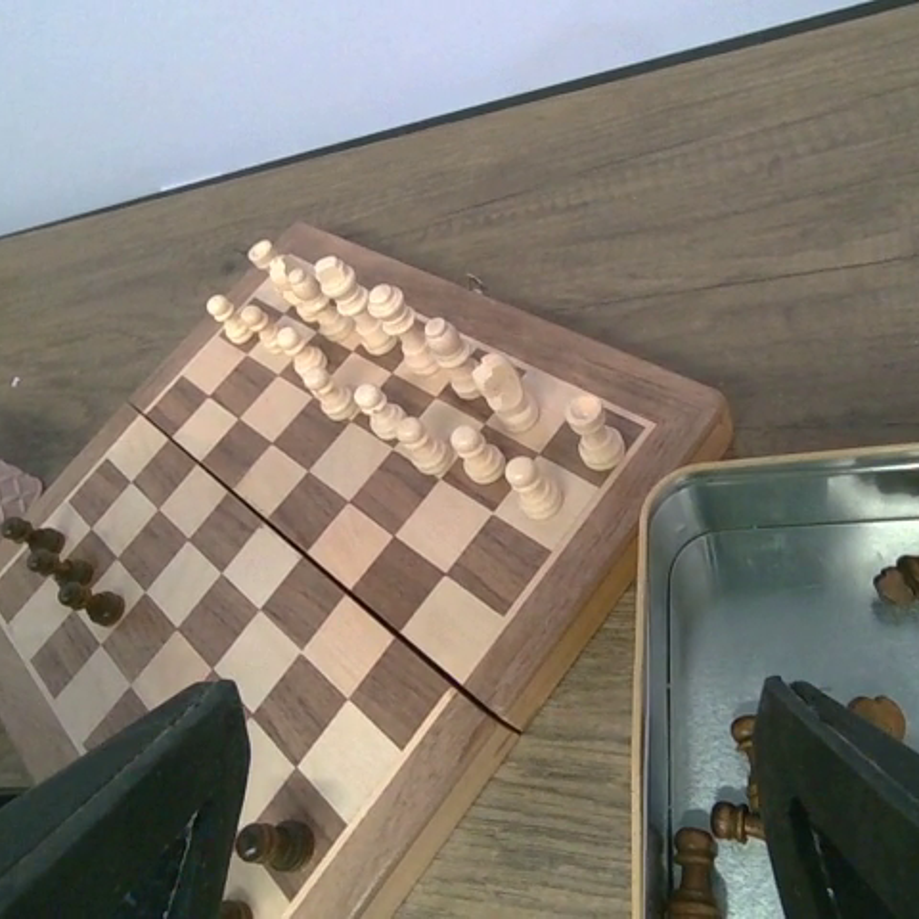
[request] image from the wrist: is it up or down to get on the board seen at x=372, y=751
Use a full sentence.
[reply] The gripper, to aim squarely at the board seen at x=372, y=751, must move in the image down.
[request] Would you say the board seen at x=372, y=751 is left or right of the gripper? Tell me briefly.
[reply] The board seen at x=372, y=751 lies to the gripper's left.
[request] Is the dark pawn seen at x=284, y=847 leftwards compared to the claw?
[reply] yes
[request] Compute the distance along the gripper's forward axis from the finger tips to the dark pawn seen at x=284, y=847. Use a full sentence.
[reply] Along the gripper's pointing direction, the dark pawn seen at x=284, y=847 lies ahead of the fingertips by 9.4 centimeters.
[request] To aim at the dark pawn seen at x=284, y=847, must I shift up or down in what my camera sees? Use a full sentence.
[reply] For the jaws to point directly at the dark pawn seen at x=284, y=847, the camera frame direction is down.
